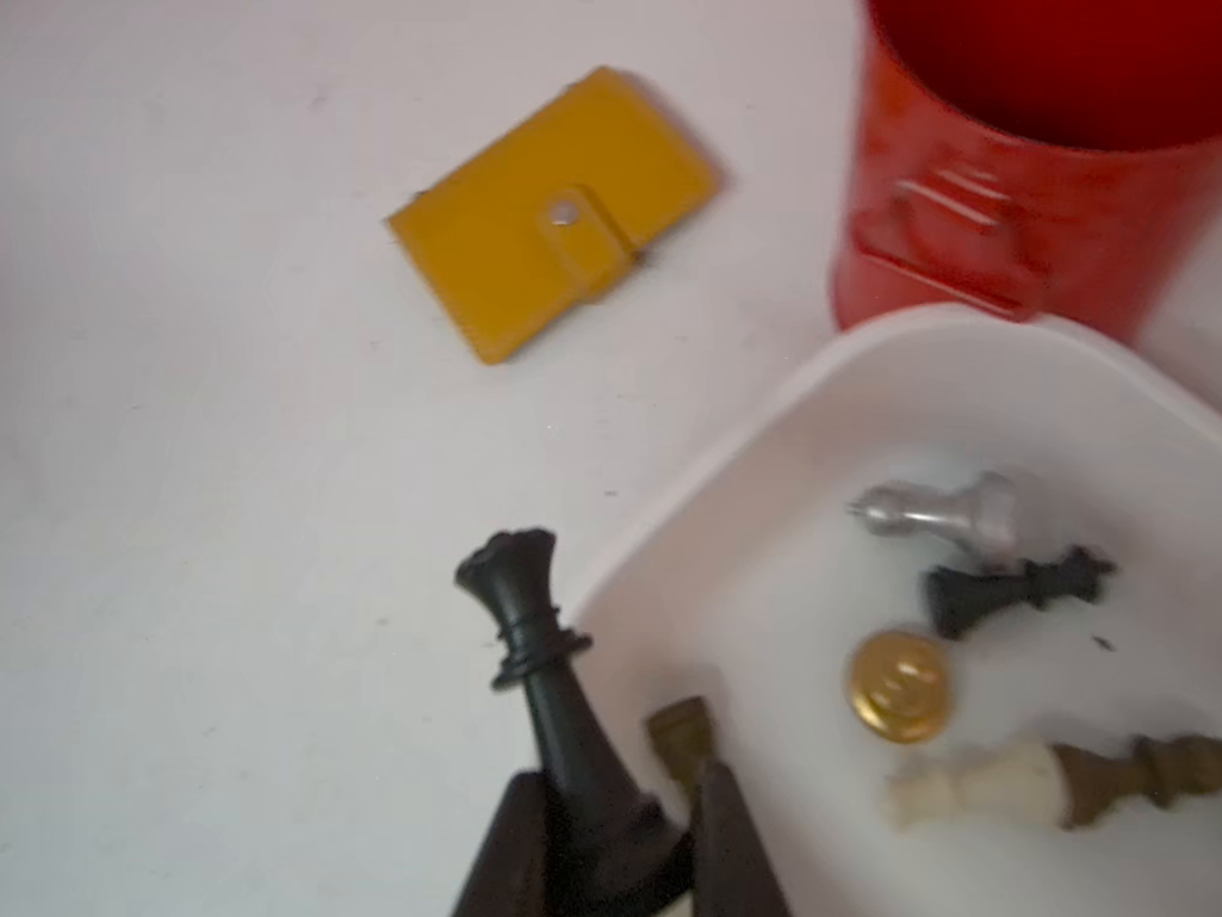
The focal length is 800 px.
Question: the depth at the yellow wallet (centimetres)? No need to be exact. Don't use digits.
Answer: thirty centimetres

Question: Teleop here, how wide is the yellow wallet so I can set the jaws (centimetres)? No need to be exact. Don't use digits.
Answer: eleven centimetres

